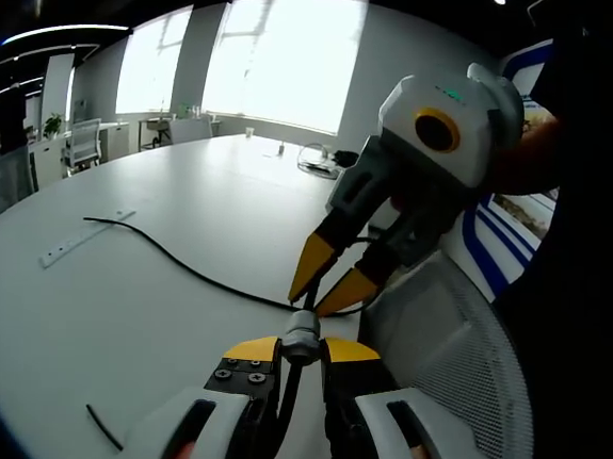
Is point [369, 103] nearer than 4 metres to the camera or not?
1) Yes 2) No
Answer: 1)
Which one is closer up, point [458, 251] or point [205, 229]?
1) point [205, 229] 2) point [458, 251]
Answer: 2)
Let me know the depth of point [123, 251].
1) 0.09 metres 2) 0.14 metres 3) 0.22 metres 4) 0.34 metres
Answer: 4)
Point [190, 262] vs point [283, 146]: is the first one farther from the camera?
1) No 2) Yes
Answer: 1)
